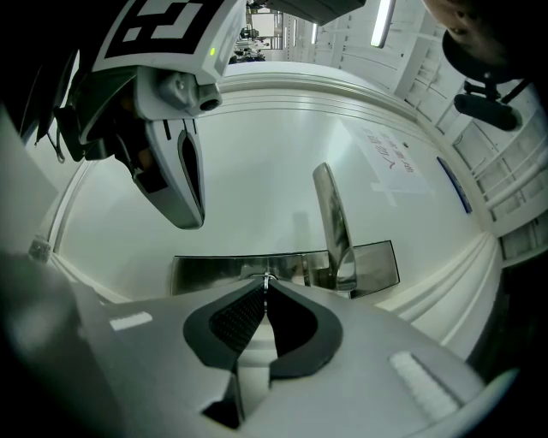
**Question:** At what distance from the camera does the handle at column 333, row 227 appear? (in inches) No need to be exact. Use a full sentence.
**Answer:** Seen from the camera, the handle at column 333, row 227 lies at a depth of 4 inches.

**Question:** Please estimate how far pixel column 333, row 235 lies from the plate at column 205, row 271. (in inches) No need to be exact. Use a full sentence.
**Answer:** Going straight from pixel column 333, row 235 to the plate at column 205, row 271 covers 6 inches.

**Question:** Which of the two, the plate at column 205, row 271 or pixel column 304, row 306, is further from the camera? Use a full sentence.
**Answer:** Of the plate at column 205, row 271 and pixel column 304, row 306, the camera is farther from the plate at column 205, row 271.

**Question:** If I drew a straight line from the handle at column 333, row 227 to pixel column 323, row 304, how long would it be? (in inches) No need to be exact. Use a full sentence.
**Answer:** A string stretched from the handle at column 333, row 227 to pixel column 323, row 304 would measure 3 inches.

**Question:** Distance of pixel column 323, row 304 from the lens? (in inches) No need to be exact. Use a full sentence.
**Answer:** From where the picture was taken, pixel column 323, row 304 is about 3 inches away.

